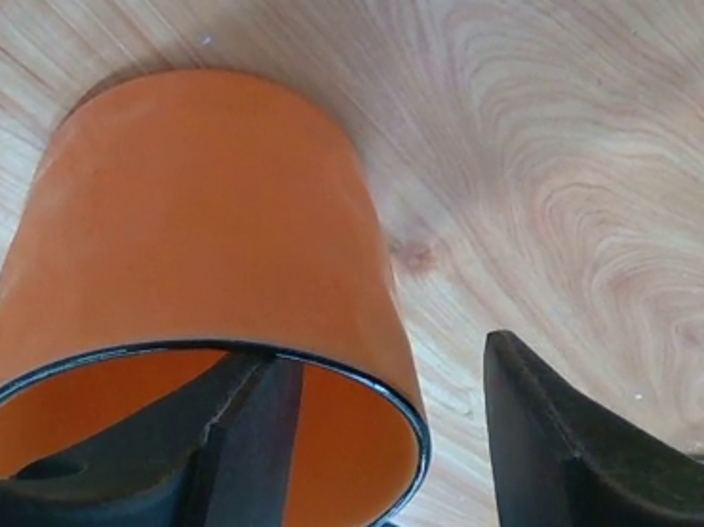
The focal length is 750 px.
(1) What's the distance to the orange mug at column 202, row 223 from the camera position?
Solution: It's roughly 0.138 metres from the lens.
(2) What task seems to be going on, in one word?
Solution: Grasping
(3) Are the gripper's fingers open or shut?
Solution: The gripper's fingers are open, with a gap between them.
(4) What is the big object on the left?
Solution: It is an orange cup or mug with a dark rim.
